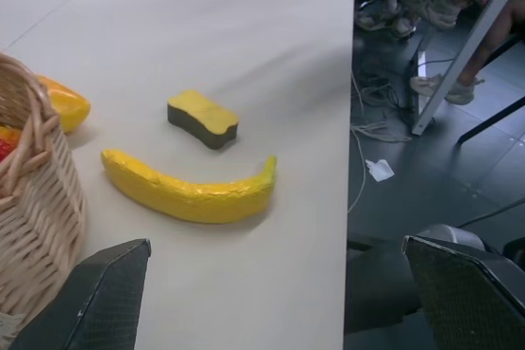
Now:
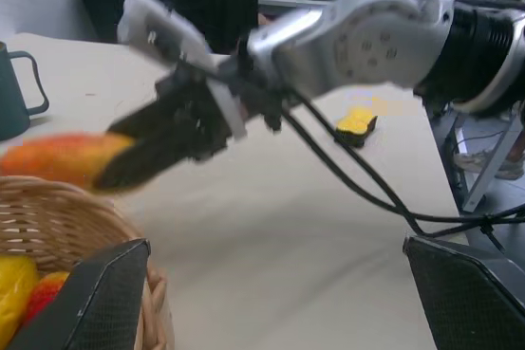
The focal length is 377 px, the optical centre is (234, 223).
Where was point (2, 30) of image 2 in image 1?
out of view
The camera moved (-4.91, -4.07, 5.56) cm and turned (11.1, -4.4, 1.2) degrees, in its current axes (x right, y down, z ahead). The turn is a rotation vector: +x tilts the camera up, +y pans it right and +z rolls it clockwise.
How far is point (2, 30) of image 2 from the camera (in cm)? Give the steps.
In image 1: out of view, so can't triangulate
Depth by eye ≈ 72.8 cm
